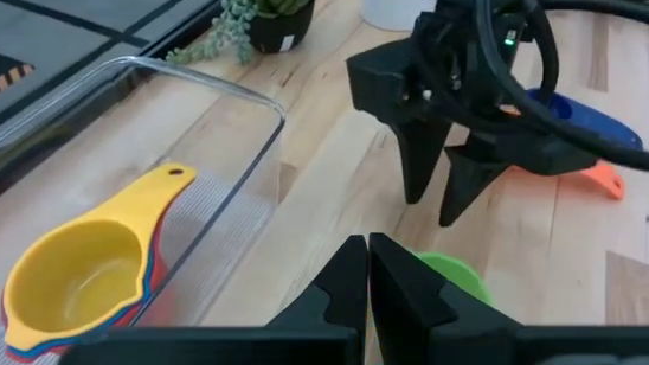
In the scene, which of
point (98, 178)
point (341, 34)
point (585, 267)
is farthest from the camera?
point (341, 34)

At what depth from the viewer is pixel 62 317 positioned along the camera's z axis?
23.9 centimetres

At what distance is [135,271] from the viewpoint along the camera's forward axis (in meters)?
0.260

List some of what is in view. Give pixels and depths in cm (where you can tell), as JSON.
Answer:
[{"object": "clear basket", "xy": [258, 134]}, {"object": "yellow cup", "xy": [84, 264], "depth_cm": 25.3}]

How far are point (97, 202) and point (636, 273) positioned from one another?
446 millimetres

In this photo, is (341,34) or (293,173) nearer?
(293,173)

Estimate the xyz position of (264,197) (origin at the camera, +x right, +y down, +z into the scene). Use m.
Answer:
(-0.052, 0.013, 0.336)

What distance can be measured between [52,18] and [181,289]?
2.471 meters

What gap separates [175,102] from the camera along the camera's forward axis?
41.2cm

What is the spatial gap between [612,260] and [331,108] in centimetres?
28.7

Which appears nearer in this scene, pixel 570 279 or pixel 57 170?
pixel 570 279

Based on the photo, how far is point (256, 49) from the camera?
18.33 inches

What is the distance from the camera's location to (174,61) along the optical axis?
447 mm

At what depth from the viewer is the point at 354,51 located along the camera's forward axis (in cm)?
47.9

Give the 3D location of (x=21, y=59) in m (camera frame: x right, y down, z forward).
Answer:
(-1.443, -0.585, 1.835)

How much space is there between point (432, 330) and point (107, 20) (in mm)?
2518

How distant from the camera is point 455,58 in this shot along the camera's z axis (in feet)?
0.747

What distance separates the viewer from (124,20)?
2088 mm
